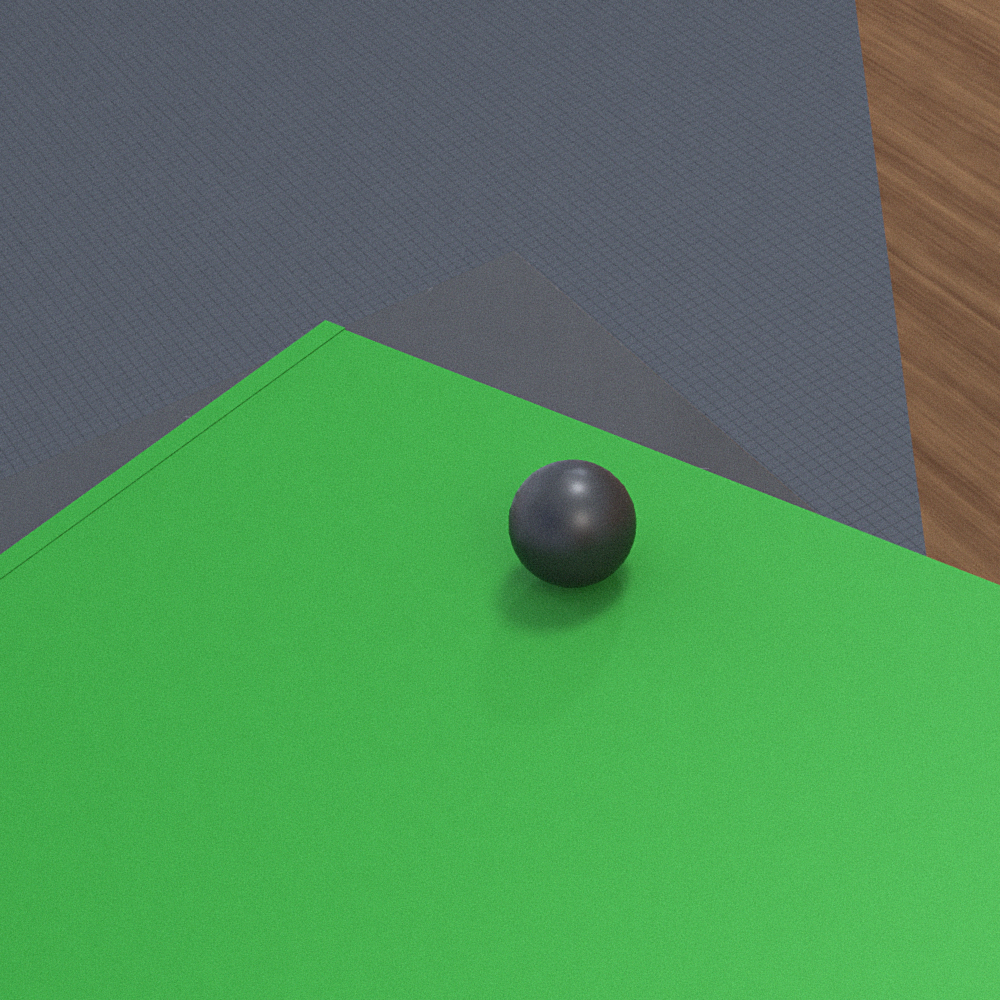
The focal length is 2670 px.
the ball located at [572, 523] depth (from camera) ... 0.81 meters.
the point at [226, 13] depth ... 3.70 meters.
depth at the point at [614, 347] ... 1.35 meters.
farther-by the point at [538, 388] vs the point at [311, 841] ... 0.57 meters.
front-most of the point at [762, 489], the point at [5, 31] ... The point at [762, 489].
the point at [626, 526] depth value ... 0.82 meters.
